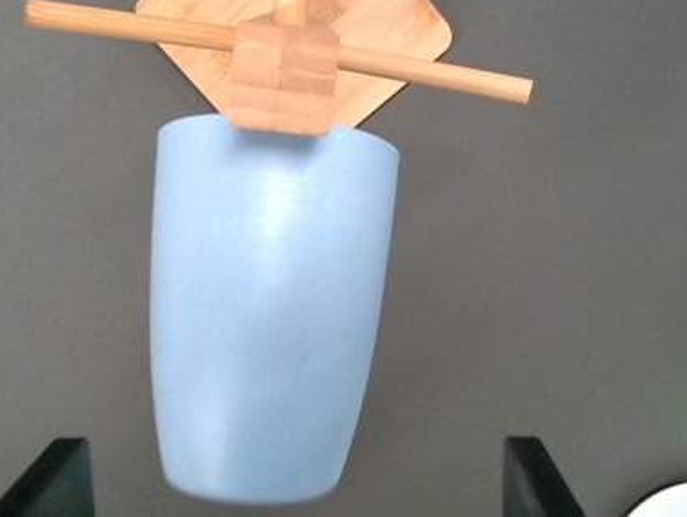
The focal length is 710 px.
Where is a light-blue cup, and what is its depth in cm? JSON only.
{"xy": [271, 221], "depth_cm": 19.4}
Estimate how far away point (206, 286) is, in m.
0.197
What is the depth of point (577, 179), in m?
0.536
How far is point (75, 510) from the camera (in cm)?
14.3
